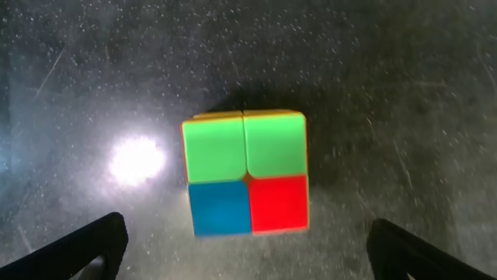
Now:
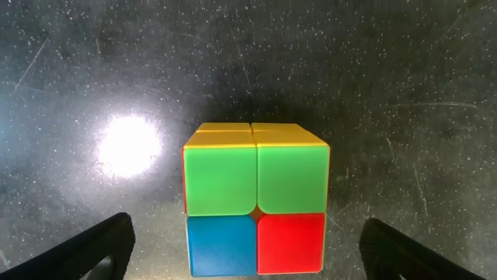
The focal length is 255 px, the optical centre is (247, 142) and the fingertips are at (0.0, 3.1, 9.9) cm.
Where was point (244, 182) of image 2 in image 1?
[234, 150]
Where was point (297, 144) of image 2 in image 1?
[278, 114]
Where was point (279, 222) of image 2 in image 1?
[267, 184]
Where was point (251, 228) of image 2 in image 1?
[243, 192]
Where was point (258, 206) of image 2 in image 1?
[248, 170]
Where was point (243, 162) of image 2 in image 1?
[232, 132]
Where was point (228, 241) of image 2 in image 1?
[225, 204]
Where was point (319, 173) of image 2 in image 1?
[298, 137]
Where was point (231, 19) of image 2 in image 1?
[219, 21]
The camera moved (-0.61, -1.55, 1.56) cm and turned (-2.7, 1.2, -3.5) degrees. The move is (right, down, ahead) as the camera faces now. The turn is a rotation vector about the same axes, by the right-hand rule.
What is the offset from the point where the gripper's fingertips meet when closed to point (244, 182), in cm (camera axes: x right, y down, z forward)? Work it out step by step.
Same point in image 1: (234, 150)
Lens distortion: small
Without the rotation = (234, 150) rotated by (2.7, -1.2, 3.5) degrees = (229, 137)
Disparity in y = 137 − 182 = -45 px
Pixels from centre = 137 − 142 = -5 px
Depth = (focal length × move down − pixels from centre × move ahead) / disparity = (255 × (-1.55) − (-5) × 1.56) / (-45) = (-395.25 − (-7.8)) / (-45) = -387.45 / (-45) = 8.6 cm
Right of the camera = (x − centre x) × depth / focal length = (244 − 247) × 8.6 / 255 = -0.1 cm
Down from the camera = (y − centre y) × depth / focal length = (182 − 142) × 8.6 / 255 = 1.3 cm
From the fingertips = (right, down, depth) − fingertips = (-0.1, 1.3, 8.6) − (0.0, 3.1, 9.9) = (-0.1, -1.8, -1.3) cm
Between the fingers? no
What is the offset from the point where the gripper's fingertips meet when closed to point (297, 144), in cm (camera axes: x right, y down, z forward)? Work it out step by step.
Same point in image 1: (278, 114)
Lens distortion: small
Without the rotation = (278, 114) rotated by (2.7, -1.2, 3.5) degrees = (275, 104)
Disparity in y = 104 − 144 = -40 px
Pixels from centre = 104 − 142 = -38 px
Depth = (focal length × move down − pixels from centre × move ahead) / disparity = (255 × (-1.55) − (-38) × 1.56) / (-40) = (-395.25 − (-59.28)) / (-40) = -335.97 / (-40) = 8.4 cm
Right of the camera = (x − centre x) × depth / focal length = (297 − 247) × 8.4 / 255 = 1.6 cm
Down from the camera = (y − centre y) × depth / focal length = (144 − 142) × 8.4 / 255 = 0.1 cm
From the fingertips = (right, down, depth) − fingertips = (1.6, 0.1, 8.4) − (0.0, 3.1, 9.9) = (1.6, -3.0, -1.5) cm
Between the fingers? no
